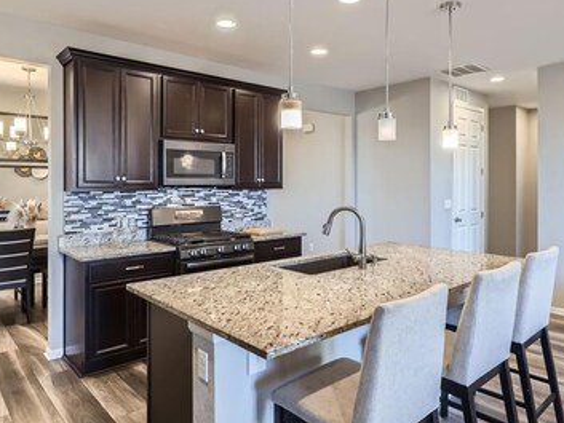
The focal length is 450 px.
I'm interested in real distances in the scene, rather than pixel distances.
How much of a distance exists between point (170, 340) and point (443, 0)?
2.67 metres

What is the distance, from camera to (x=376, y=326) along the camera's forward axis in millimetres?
1442

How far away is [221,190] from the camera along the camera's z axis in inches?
191

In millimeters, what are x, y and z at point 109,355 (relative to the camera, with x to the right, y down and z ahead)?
(-1254, 1040, 3473)

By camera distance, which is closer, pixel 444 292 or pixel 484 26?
pixel 444 292

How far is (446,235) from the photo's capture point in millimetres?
5442

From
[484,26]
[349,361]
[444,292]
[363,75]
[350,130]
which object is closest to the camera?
[444,292]

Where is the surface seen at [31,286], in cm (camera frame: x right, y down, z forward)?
(-247, 72, 468)

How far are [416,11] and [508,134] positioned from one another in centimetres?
472

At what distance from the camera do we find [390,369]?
148 centimetres

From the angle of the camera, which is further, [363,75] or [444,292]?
[363,75]

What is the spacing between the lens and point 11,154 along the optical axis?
6171 millimetres

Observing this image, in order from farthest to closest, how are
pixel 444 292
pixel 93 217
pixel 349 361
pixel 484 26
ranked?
pixel 93 217, pixel 484 26, pixel 349 361, pixel 444 292

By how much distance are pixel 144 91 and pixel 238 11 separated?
1162 mm

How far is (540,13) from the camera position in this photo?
10.1 feet

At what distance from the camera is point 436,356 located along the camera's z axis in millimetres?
1684

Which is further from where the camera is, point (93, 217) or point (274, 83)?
point (274, 83)

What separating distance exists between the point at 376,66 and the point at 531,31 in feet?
5.17

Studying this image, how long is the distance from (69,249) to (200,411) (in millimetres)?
2287

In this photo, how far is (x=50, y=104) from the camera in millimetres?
3614

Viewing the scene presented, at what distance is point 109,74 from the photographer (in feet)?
11.9

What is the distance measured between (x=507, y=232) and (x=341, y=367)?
615 cm

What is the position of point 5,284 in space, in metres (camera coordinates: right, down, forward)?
(-2.61, 0.68, 4.50)
